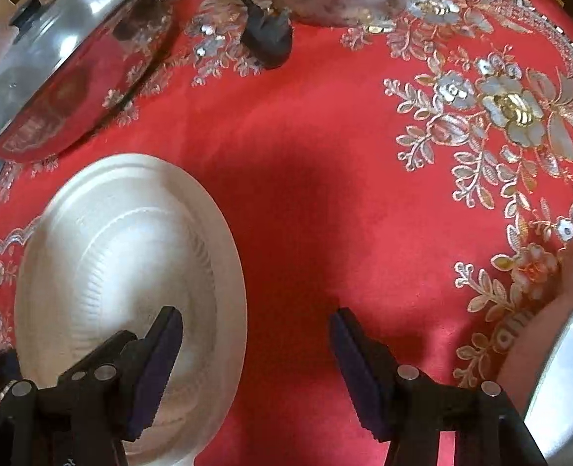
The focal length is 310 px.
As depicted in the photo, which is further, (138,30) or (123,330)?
(138,30)

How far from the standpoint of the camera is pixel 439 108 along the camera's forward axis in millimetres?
144

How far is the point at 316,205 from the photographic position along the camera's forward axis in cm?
14.6

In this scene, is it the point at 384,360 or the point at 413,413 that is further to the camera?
the point at 384,360

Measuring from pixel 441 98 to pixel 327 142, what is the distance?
7.4cm

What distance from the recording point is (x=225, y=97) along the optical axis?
0.18 meters

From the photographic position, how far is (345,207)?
14.2cm

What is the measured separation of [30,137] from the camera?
0.16 meters

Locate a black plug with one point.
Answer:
(266, 37)

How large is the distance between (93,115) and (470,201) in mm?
252

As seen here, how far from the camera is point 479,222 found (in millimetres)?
123

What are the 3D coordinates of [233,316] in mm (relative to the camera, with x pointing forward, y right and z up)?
(88, -16, -25)

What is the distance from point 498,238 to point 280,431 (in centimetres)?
13.4

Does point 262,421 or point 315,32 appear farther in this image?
point 315,32

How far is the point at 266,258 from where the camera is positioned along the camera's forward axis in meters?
0.14

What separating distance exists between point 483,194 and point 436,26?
130 millimetres

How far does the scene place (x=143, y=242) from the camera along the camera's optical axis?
156mm

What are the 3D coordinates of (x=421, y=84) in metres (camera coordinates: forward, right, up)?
(0.150, 0.080, 0.085)
